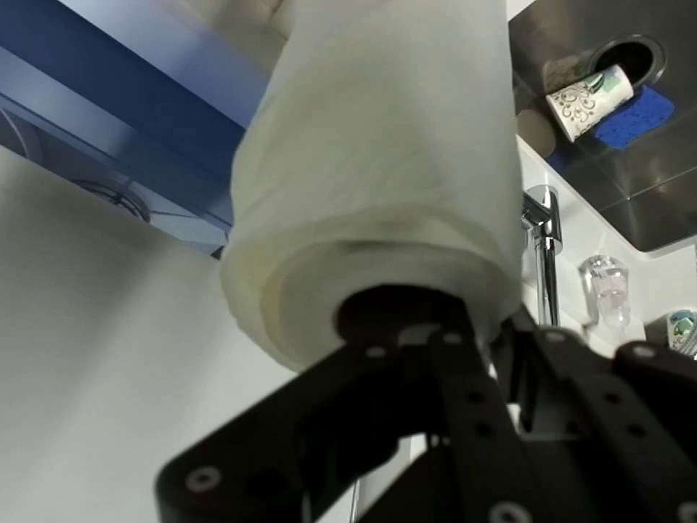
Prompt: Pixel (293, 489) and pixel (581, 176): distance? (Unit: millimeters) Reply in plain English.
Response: Pixel (293, 489) and pixel (581, 176) sit about 1081 mm from each other.

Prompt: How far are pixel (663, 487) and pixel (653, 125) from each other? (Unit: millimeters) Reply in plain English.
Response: Taking depth into account, pixel (663, 487) and pixel (653, 125) are 993 mm apart.

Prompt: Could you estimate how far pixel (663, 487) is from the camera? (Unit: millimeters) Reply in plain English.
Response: From the viewpoint of this photo, pixel (663, 487) is 71 mm away.

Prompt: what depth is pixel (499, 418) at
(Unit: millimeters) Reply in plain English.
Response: Measured from the camera, pixel (499, 418) is 90 mm away.

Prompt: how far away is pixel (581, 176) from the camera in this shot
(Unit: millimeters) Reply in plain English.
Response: From the lens, pixel (581, 176) is about 1036 mm away.

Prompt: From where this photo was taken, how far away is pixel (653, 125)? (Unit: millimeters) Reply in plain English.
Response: Along the camera's viewing axis, pixel (653, 125) is 897 mm out.

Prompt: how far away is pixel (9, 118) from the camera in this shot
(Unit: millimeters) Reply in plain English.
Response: Pixel (9, 118) lies at roughly 762 mm from the camera.

